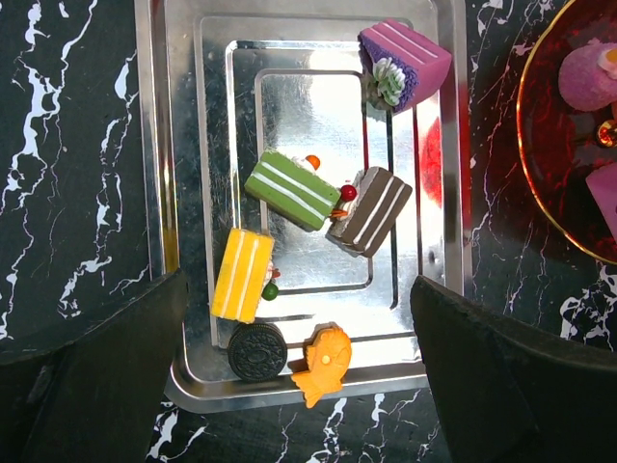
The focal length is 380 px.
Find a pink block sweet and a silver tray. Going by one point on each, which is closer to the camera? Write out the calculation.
Pink block sweet: pixel (416, 63), depth: about 25.8 cm
Silver tray: pixel (260, 76), depth: about 29.4 cm
Compare the depths: 25.8 < 29.4
Answer: pink block sweet
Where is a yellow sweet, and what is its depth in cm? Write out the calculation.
Location: (247, 256)
Edge pixels: (231, 319), (252, 232)
Apparent size = sqrt((252 - 231)^2 + (319 - 232)^2) = 89 px
True size: about 6.3 cm
Distance from the camera = focal length * true size / apparent size = 380 * 6.3 / 89 = 26.9 cm
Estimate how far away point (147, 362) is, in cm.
11.1
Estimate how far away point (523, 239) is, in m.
0.332
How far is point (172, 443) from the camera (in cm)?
29.7
